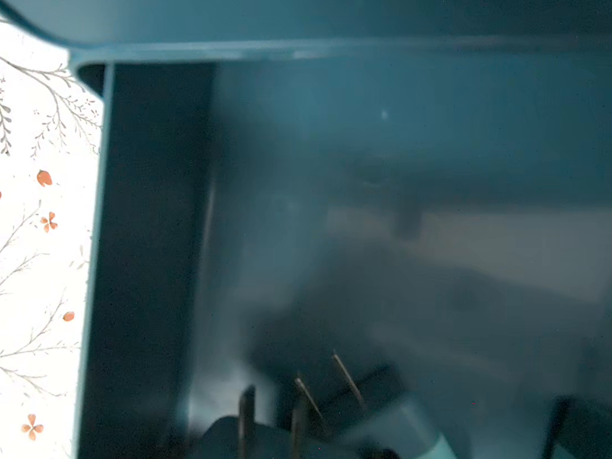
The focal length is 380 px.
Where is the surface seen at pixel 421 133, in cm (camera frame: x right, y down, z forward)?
(3.4, -2.7, 11.9)

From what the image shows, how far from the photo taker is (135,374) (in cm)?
9.2

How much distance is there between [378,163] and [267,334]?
0.062 meters

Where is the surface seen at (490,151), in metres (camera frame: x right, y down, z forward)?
(0.054, -0.021, 0.117)

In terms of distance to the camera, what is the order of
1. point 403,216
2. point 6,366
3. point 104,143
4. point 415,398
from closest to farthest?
point 104,143, point 415,398, point 403,216, point 6,366

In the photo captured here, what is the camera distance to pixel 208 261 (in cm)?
12.4

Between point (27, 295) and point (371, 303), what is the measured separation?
21.2 cm

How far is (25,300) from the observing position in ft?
0.699

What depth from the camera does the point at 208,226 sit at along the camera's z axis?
0.124 meters

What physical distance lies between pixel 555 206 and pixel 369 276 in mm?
57

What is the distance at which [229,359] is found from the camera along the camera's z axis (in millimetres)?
121

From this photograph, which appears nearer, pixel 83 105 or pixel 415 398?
pixel 415 398

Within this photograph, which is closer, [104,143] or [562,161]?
[104,143]

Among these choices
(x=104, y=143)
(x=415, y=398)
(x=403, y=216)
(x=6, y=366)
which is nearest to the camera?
(x=104, y=143)

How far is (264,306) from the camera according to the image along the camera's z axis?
12.2 centimetres

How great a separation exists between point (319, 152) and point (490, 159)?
5.1cm

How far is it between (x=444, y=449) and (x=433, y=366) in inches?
1.02

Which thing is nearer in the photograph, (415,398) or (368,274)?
(415,398)

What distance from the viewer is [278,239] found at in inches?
4.82

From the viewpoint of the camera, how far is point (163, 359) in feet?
0.353

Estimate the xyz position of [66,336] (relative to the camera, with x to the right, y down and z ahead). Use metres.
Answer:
(-0.142, 0.059, 0.208)

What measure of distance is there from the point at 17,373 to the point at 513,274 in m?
0.260

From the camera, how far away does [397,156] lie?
12.0 cm
